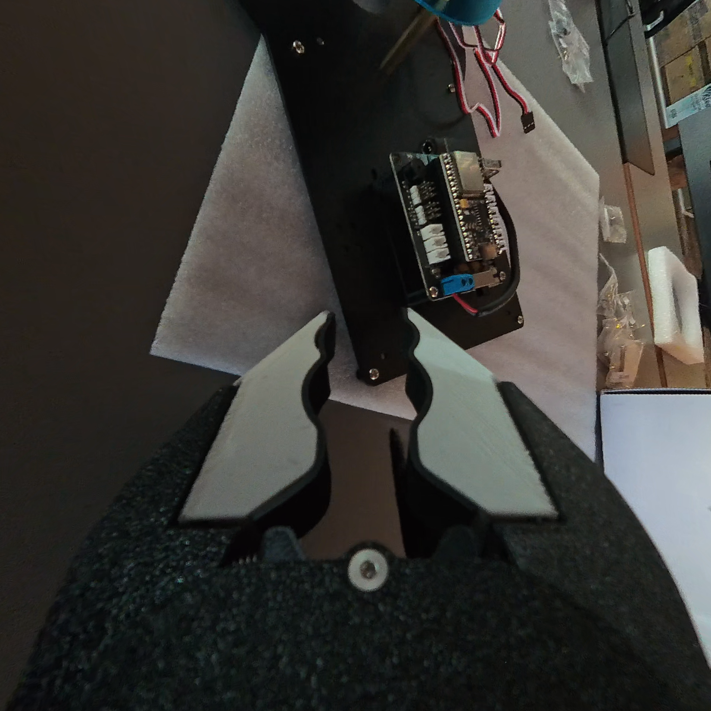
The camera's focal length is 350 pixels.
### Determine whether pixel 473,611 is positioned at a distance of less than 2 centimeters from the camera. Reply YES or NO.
NO

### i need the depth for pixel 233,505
Approximately 6.6 centimeters

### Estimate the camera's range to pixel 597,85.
Approximately 36.5 centimeters

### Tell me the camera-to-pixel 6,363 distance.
Approximately 10.5 centimeters

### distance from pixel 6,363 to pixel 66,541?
Approximately 5.5 centimeters

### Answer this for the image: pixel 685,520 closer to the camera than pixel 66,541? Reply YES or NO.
NO

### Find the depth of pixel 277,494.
Approximately 6.8 centimeters

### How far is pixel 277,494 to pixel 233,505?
Approximately 0.8 centimeters

